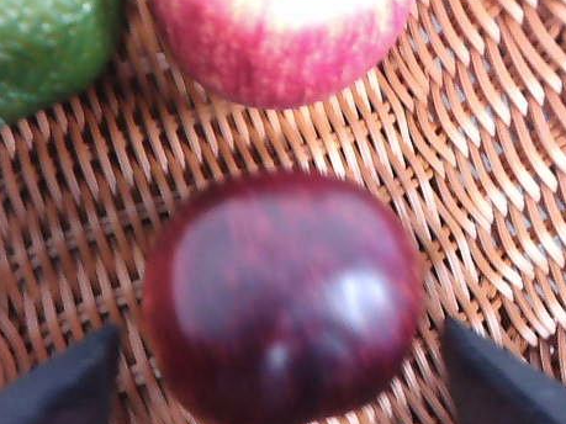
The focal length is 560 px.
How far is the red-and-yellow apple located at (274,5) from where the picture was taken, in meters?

I'd say 0.118 meters.

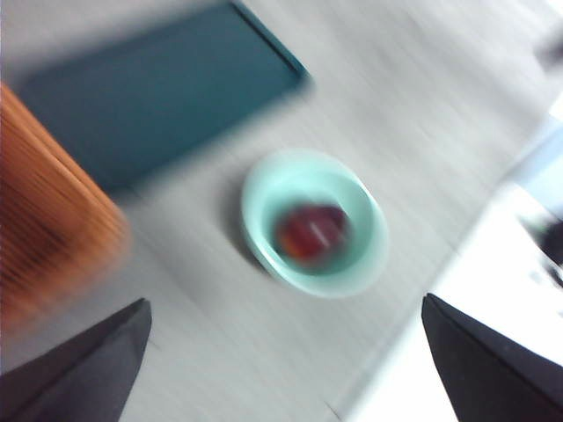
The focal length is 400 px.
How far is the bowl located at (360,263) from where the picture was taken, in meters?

I'd say 0.346 meters.

